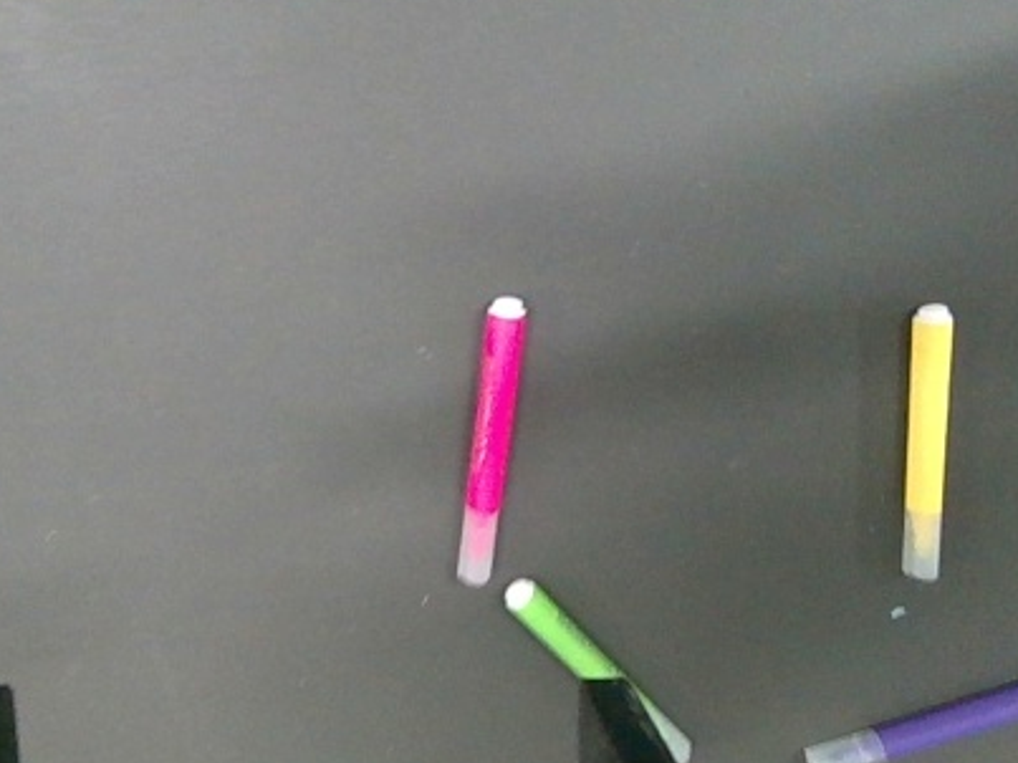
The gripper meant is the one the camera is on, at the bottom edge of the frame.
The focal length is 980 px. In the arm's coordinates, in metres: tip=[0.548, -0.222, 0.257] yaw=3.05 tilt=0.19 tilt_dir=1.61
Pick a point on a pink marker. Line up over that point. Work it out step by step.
Pink marker: at (503, 322)
Going straight down, the gripper lands at: (323, 354)
Error right in the picture: about 0.076 m
Error up in the picture: about 0.013 m
Picture right, in the arm's axes = (cos(yaw), sin(yaw)) = (cos(3.05), sin(3.05)) = (-0.996, 0.091)
Picture up, in the arm's axes = (-sin(yaw), cos(yaw)) = (-0.091, -0.996)
Move = error right * picture right + error up * picture up = 0.076 * (-0.996, 0.091) + 0.013 * (-0.091, -0.996) = (-0.077, -0.006) m
Target = tip + move = (0.548, -0.222) + (-0.077, -0.006) = (0.471, -0.228) m
Distance to move = sqrt((-0.077)^2 + (-0.006)^2) = 0.077 m
Lined up already (within 0.02 m)? 0.077 >= 0.02, so no
